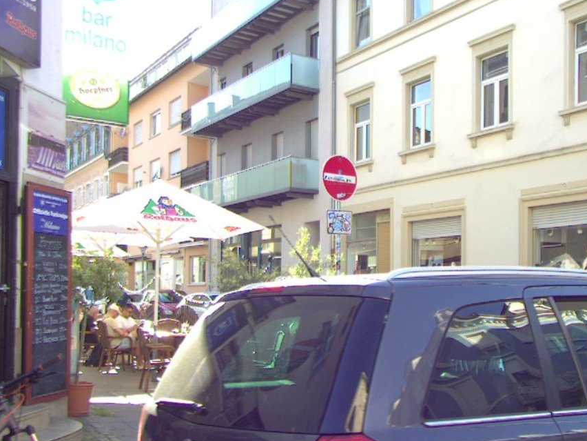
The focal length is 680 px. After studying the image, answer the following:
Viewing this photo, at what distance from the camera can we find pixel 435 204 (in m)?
19.3

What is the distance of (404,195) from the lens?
2041 cm

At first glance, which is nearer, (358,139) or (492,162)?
(492,162)

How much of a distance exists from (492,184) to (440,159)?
214cm

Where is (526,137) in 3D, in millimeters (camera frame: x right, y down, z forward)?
(5843, -1947, 16772)

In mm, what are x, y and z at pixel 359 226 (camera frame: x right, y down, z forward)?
(2506, 223, 24008)

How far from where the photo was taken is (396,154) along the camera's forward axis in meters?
21.0

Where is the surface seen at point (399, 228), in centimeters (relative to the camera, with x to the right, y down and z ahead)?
(334, 25, 2052)

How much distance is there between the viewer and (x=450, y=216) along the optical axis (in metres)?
19.1

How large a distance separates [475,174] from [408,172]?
257 centimetres

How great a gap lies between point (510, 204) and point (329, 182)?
30.8 feet

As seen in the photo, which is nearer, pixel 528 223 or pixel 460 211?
pixel 528 223

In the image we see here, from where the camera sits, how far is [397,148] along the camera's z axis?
20.7 metres

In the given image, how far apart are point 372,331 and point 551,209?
15.3 metres

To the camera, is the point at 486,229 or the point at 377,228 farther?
the point at 377,228

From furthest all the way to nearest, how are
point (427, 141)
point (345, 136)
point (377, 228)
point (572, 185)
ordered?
point (345, 136)
point (377, 228)
point (427, 141)
point (572, 185)

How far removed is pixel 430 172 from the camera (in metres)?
19.4

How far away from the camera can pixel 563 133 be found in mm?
15849

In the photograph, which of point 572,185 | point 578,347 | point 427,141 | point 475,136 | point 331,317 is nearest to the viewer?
point 331,317

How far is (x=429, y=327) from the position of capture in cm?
222

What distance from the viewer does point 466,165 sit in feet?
59.9

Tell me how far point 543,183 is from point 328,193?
903 cm

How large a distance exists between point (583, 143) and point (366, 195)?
794 cm
